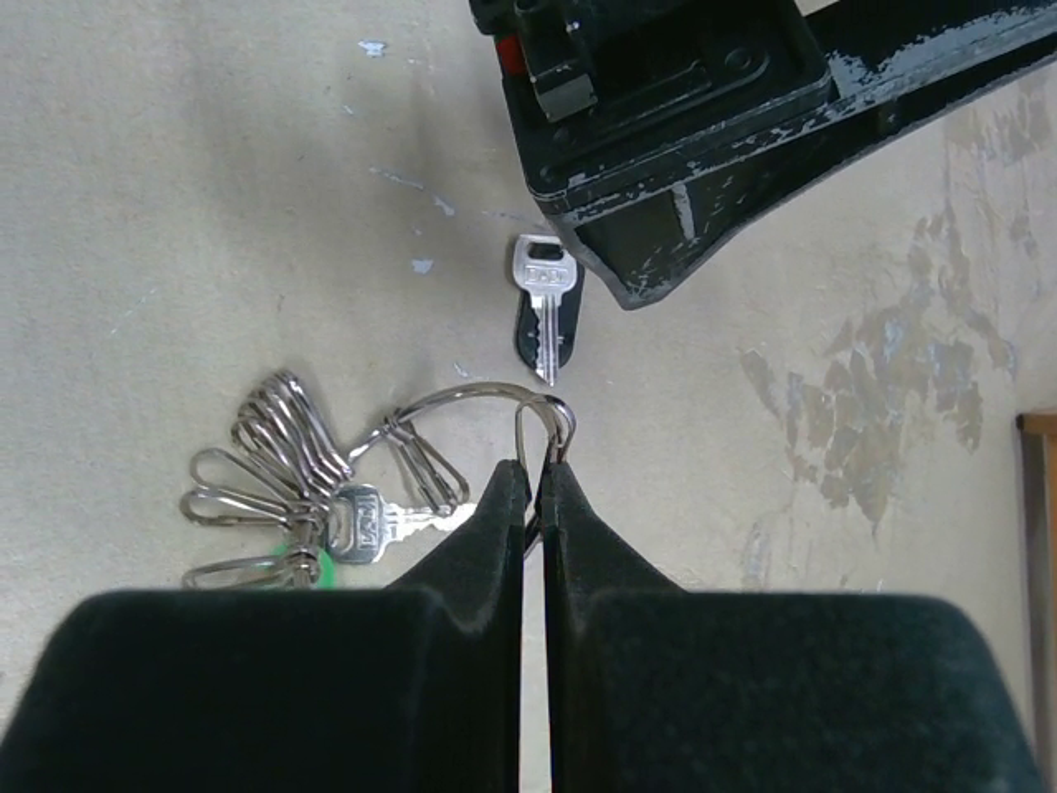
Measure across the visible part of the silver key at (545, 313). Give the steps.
Actual span ≈ 5.2 cm
Edge pixels: (545, 237), (545, 380)
Span in pixels = 380 - 237 = 143 px
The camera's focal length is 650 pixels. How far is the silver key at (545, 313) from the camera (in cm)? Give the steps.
Depth = focal length · actual span / span in pixels = 650 · 5.2 / 143 = 23.6 cm
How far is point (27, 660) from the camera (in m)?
0.169
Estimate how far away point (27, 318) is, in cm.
16.9
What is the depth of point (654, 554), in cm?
25.6
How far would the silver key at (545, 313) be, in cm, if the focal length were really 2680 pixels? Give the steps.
Depth = focal length · actual span / span in pixels = 2680 · 5.2 / 143 = 97.5 cm
